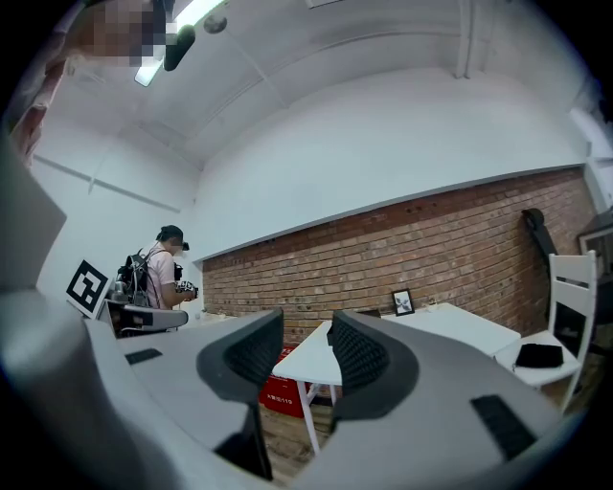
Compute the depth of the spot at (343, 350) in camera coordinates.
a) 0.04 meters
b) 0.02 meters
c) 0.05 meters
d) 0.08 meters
d)
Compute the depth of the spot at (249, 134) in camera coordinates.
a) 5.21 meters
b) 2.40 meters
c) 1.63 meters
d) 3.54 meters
c)
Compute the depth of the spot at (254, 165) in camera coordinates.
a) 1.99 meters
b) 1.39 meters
b)
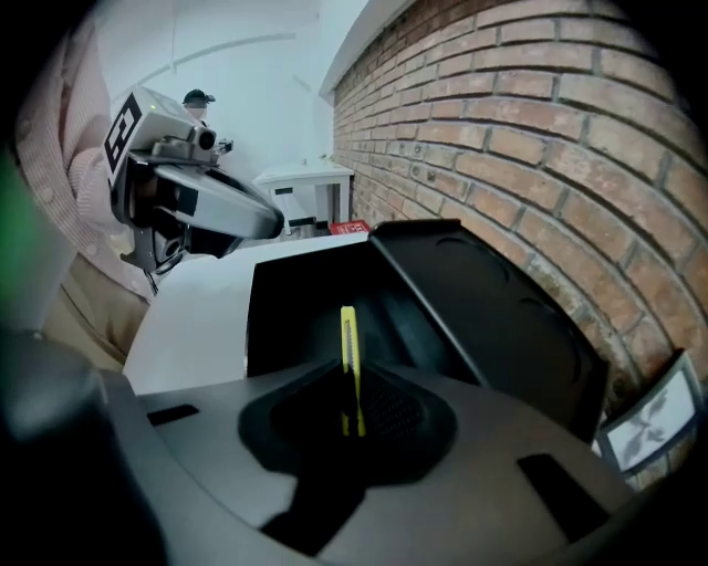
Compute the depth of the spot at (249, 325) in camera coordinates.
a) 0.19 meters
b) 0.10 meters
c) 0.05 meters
b)
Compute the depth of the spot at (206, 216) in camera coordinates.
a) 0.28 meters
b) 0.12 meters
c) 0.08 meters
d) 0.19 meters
c)
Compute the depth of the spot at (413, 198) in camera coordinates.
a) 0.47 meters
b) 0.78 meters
a)
